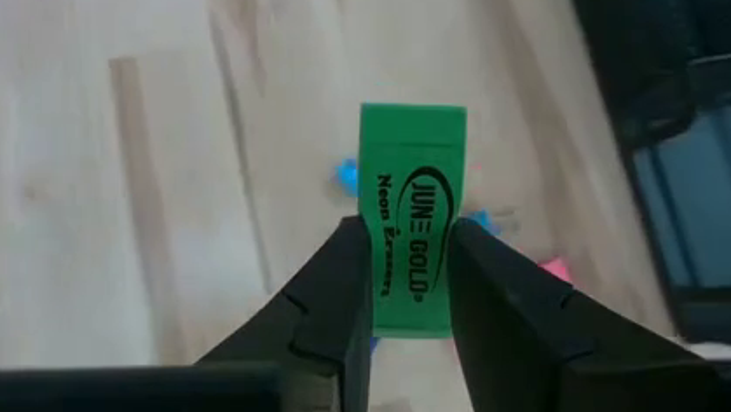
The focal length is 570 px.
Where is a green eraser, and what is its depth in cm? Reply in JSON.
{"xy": [414, 137], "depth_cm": 10.1}
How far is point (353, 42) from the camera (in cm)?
24.1
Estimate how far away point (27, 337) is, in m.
0.20
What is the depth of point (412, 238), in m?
0.10
